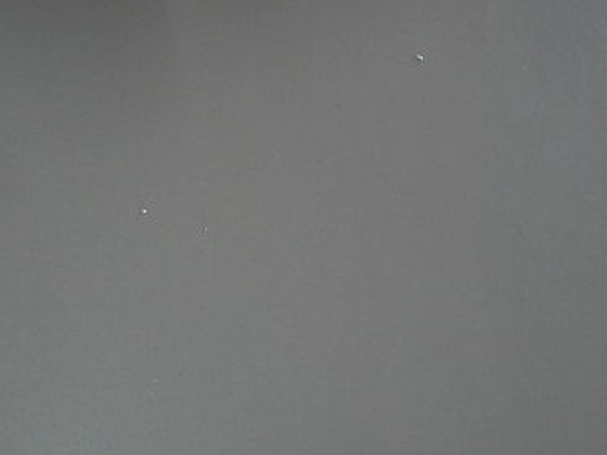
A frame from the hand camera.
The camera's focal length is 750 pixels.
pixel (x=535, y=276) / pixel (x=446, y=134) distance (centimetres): 8.0
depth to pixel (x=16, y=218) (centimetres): 36.7
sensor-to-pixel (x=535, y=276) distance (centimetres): 35.8
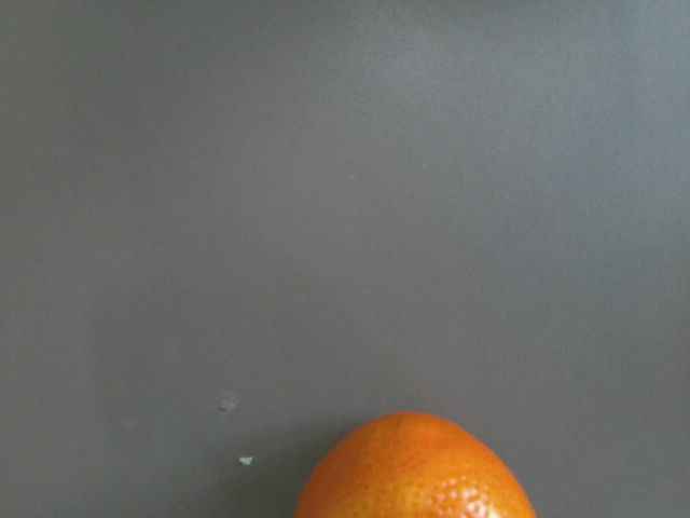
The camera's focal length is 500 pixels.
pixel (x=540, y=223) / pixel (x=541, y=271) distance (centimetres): 1.7
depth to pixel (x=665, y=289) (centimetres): 17.9
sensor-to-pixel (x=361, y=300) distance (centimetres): 17.7
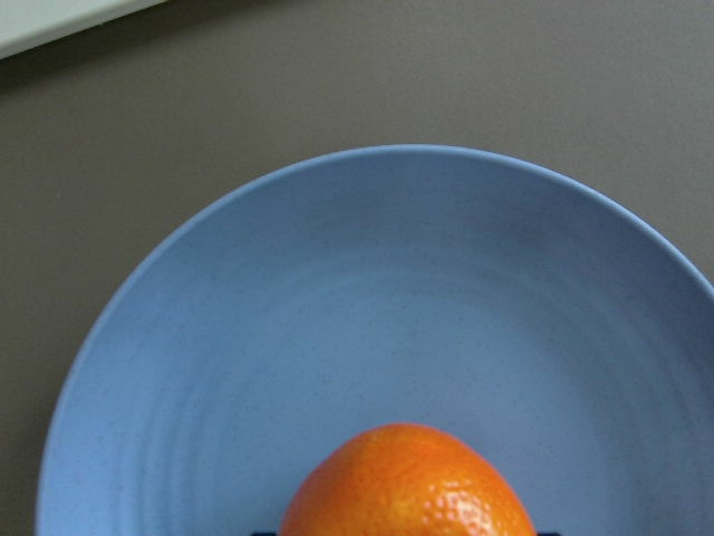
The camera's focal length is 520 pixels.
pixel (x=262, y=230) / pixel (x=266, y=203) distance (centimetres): 1.0
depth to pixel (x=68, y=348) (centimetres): 19.2
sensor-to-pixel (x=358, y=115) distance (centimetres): 19.8
